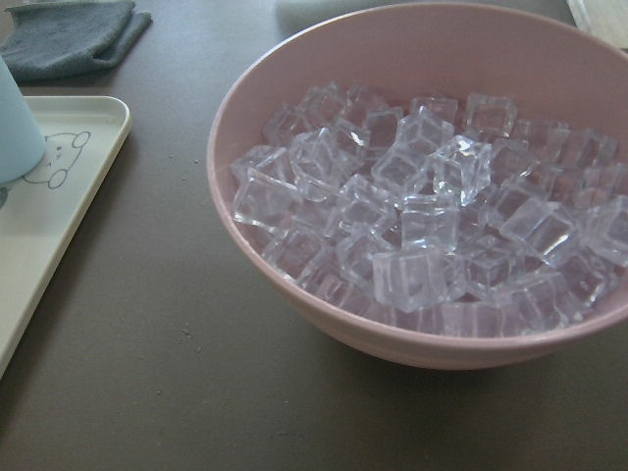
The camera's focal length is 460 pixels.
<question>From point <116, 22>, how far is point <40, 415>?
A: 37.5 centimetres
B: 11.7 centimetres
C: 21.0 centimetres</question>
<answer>A: 37.5 centimetres</answer>
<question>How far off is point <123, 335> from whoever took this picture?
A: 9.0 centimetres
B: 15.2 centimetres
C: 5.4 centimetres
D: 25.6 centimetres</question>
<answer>D: 25.6 centimetres</answer>
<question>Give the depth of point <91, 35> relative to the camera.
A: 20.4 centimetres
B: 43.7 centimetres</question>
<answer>B: 43.7 centimetres</answer>
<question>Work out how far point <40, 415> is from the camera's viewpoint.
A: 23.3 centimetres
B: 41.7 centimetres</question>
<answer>A: 23.3 centimetres</answer>
